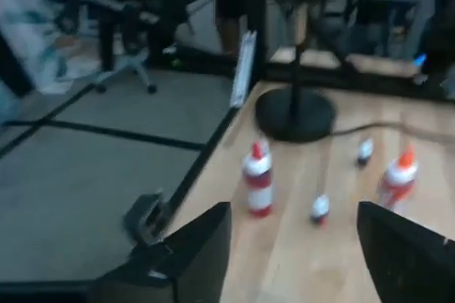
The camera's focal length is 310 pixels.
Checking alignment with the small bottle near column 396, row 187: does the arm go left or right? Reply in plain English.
From the hand's current position, the small bottle near column 396, row 187 is to the right.
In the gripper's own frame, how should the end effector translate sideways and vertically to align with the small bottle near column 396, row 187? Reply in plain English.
To center the small bottle near column 396, row 187 on the tool axis, the gripper moves 5.1 in to the right and 3.4 in down.
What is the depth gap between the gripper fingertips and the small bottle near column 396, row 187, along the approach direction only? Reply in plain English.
The gripper's remaining advance to be level with the small bottle near column 396, row 187 is 8.7 in.
